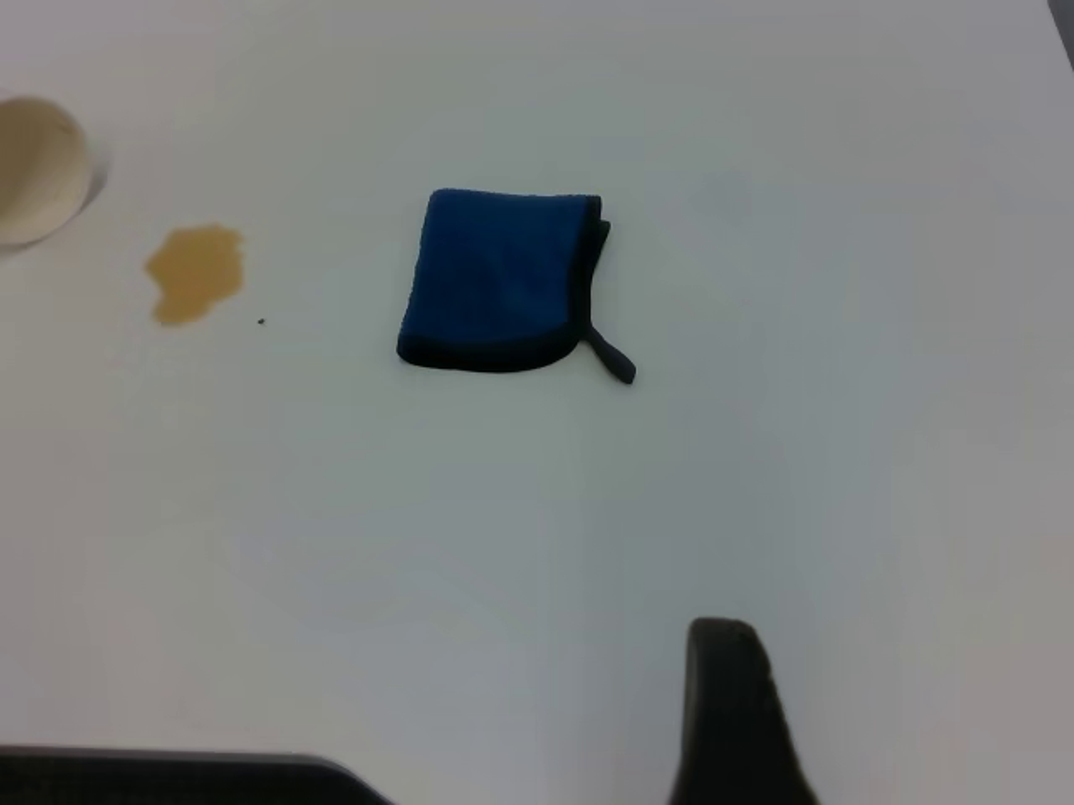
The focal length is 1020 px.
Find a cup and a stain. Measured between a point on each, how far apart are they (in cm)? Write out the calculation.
Cup: at (46, 166), depth ≈ 63.6 cm
Stain: at (195, 269), depth ≈ 61.3 cm
Difference in the image plane ≈ 11.9 cm
Depth difference = 63.6 - 61.3 = 2.3 cm
Total distance = √(difference in the image plane² + depth difference²) = √(11.9² + 2.3²) = 12.1 cm
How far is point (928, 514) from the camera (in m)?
0.511
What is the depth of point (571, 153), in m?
0.653
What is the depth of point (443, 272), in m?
0.591
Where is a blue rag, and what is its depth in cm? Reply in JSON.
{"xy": [505, 269], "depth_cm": 59.0}
